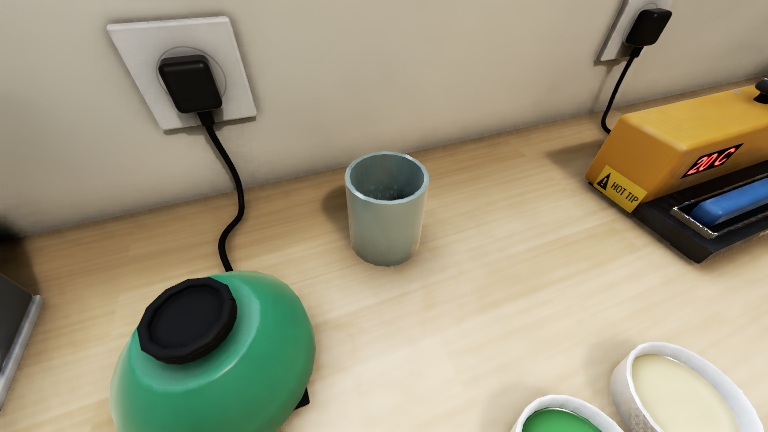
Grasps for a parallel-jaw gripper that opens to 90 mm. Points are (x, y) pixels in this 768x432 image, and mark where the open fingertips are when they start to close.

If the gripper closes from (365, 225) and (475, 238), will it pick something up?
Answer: No

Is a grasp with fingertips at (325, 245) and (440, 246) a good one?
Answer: No

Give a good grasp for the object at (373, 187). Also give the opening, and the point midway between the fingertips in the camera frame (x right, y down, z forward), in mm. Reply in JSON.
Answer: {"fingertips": [[335, 200], [436, 203]], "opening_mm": 90, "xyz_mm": [2, -12, 274]}

